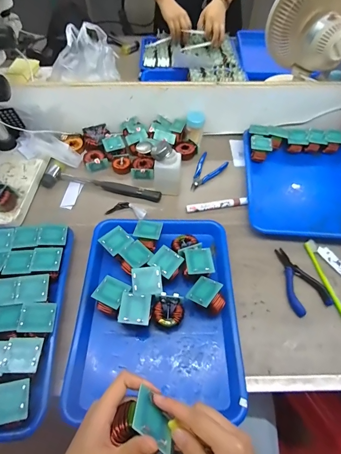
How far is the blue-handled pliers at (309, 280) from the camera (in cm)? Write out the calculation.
Edge pixels: (276, 249), (303, 317)
Physical span across the line of sight: about 13.1 cm
Span in pixels = sqrt((303 - 276)^2 + (317 - 249)^2) = 73 px
Focal length: about 280 px
Distance = focal length * physical span / span in pixels = 280 * 13.1 / 73 = 50.2 cm
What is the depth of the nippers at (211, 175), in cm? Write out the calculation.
Edge pixels: (207, 153), (190, 188)
Physical span across the line of sight: about 9.1 cm
Span in pixels = sqrt((207 - 190)^2 + (188 - 153)^2) = 39 px
Distance = focal length * physical span / span in pixels = 280 * 9.1 / 39 = 65.3 cm
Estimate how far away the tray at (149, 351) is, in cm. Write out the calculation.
Edge pixels: (187, 220), (188, 404)
Physical span across the line of sight: about 29.4 cm
Span in pixels = sqrt((188 - 187)^2 + (404 - 220)^2) = 184 px
Distance = focal length * physical span / span in pixels = 280 * 29.4 / 184 = 44.7 cm
